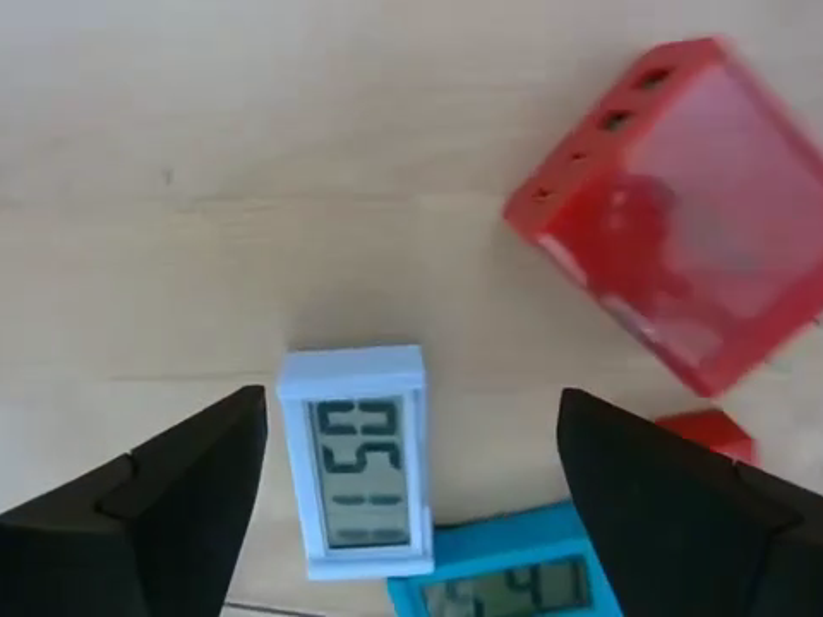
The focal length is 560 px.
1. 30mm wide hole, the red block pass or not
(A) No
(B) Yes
(A) No
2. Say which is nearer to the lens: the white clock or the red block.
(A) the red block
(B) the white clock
(A) the red block
